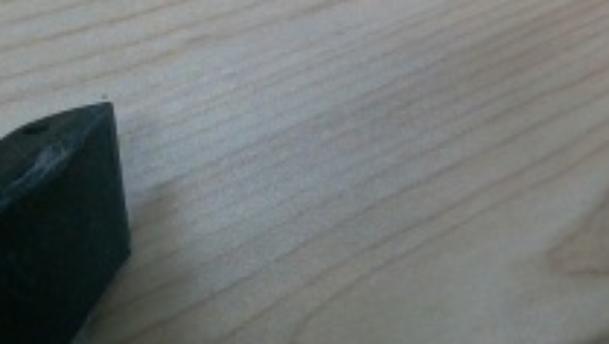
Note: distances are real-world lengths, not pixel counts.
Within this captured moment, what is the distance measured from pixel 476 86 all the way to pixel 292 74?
0.104 ft

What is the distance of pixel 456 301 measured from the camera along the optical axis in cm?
9.4

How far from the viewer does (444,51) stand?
0.355 feet

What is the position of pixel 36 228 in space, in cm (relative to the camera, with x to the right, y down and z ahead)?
(-2.8, 0.6, 7.2)

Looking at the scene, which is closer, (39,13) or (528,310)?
(528,310)

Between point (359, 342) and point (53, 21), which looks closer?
point (359, 342)

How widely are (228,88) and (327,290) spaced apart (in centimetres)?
3.8

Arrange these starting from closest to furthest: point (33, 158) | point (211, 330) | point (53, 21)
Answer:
point (33, 158) < point (211, 330) < point (53, 21)

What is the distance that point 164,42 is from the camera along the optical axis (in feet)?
0.373

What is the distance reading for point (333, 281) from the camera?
97 mm

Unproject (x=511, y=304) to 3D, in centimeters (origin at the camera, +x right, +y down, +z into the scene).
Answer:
(3.1, 2.0, 9.3)

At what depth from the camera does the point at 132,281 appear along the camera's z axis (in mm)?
100

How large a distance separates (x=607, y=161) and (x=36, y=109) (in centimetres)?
9.6

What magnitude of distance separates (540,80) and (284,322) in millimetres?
58

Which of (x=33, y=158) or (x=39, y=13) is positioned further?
(x=39, y=13)

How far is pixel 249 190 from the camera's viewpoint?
10.3cm

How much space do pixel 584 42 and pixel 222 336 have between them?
0.078 m

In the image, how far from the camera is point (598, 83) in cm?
10.4

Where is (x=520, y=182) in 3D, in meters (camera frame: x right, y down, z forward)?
(0.035, 0.002, 0.099)

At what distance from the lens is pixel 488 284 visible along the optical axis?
0.094m

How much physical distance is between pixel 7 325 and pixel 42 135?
0.023 m

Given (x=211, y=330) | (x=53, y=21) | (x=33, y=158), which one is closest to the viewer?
(x=33, y=158)

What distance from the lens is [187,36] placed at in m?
0.114
